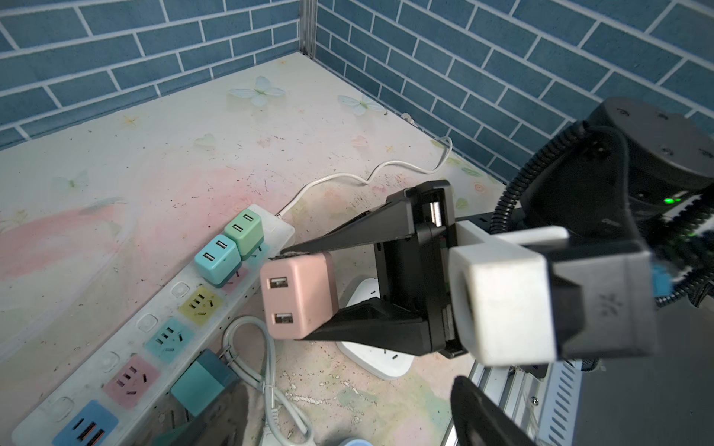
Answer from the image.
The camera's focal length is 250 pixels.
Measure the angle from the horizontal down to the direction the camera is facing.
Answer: about 51 degrees
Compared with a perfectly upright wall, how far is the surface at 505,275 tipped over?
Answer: about 44 degrees
